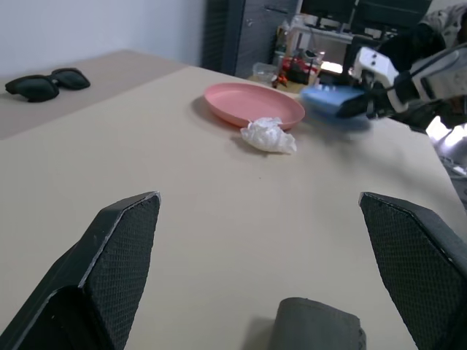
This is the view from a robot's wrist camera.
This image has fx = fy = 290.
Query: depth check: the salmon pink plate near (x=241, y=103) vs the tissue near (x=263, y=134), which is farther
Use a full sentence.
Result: Seen from the camera, of the salmon pink plate near (x=241, y=103) and the tissue near (x=263, y=134) the further one is the salmon pink plate.
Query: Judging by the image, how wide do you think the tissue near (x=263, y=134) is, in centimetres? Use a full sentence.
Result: The tissue near (x=263, y=134) is roughly 7.5 centimetres across.
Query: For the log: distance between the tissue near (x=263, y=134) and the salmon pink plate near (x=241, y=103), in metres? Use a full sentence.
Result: The real-world distance between the tissue near (x=263, y=134) and the salmon pink plate near (x=241, y=103) is approximately 0.175 metres.
